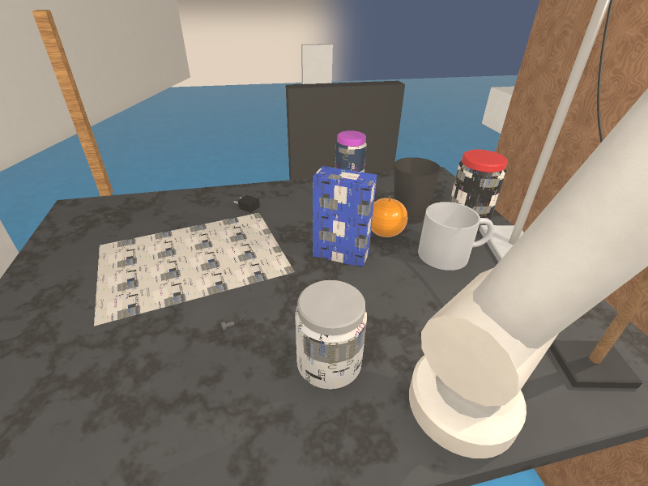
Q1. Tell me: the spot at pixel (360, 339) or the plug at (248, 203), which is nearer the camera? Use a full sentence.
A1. Of the spot at pixel (360, 339) and the plug at (248, 203), the camera is closer to the spot at pixel (360, 339).

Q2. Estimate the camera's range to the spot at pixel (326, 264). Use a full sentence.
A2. Along the camera's viewing axis, the spot at pixel (326, 264) is 63.6 cm out.

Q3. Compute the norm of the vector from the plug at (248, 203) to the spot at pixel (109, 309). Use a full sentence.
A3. The 3D distance between the plug at (248, 203) and the spot at pixel (109, 309) comes to 32.4 cm.

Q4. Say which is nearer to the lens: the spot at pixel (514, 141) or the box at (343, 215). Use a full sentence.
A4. Checking the spot at pixel (514, 141) against the box at (343, 215), the one with less depth is the box at (343, 215).

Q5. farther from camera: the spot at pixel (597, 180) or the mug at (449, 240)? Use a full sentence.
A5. Of the two, the spot at pixel (597, 180) and the mug at (449, 240), the farther is the mug at (449, 240).

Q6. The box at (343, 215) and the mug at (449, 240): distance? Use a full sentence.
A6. As the crow flies, the box at (343, 215) to the mug at (449, 240) is 17.7 cm.

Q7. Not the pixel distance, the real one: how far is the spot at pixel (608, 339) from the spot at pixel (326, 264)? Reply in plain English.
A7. Straight-line distance, the spot at pixel (608, 339) to the spot at pixel (326, 264): 39.4 cm.

